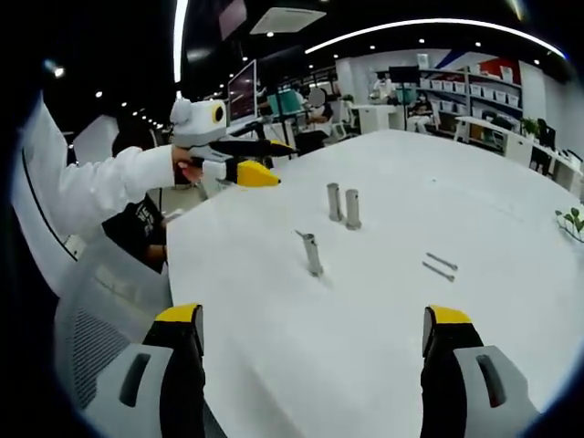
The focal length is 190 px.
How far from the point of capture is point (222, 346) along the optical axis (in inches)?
7.05

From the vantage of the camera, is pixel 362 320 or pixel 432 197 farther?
pixel 432 197

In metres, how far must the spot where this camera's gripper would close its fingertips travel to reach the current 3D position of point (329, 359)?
0.078

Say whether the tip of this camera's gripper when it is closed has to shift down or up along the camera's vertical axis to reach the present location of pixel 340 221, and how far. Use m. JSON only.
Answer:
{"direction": "up", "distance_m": 0.067}

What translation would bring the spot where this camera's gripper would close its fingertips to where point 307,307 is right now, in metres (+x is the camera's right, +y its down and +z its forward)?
(0.000, 0.034, 0.086)

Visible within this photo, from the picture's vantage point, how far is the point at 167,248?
37.1cm

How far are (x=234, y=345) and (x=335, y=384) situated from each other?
11.7cm

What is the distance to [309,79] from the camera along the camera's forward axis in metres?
4.416

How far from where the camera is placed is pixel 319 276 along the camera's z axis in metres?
0.244

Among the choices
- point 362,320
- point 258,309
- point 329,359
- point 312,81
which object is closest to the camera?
point 329,359

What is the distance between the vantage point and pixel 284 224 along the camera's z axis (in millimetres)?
356

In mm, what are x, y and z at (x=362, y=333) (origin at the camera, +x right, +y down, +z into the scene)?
(60, 112, 170)

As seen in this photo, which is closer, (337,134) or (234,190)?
(234,190)

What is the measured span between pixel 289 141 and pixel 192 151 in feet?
6.596

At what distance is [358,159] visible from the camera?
58.0cm

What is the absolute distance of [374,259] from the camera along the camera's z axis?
24.8cm

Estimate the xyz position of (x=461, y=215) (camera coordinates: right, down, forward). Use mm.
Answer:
(292, -15, 274)

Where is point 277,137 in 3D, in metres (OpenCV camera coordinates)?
(-0.272, -0.929, 1.935)

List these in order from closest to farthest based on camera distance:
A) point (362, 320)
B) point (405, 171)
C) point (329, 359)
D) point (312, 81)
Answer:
1. point (329, 359)
2. point (362, 320)
3. point (405, 171)
4. point (312, 81)

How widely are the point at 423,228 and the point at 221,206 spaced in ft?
1.527

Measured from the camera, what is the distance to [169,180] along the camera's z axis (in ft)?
0.795

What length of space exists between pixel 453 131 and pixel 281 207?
194.36 inches

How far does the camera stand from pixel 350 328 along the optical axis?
0.178 meters

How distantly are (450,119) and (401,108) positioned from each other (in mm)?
1553

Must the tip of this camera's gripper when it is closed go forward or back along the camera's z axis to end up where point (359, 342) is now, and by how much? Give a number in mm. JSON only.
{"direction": "forward", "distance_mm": 37}

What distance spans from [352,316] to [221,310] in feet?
0.541
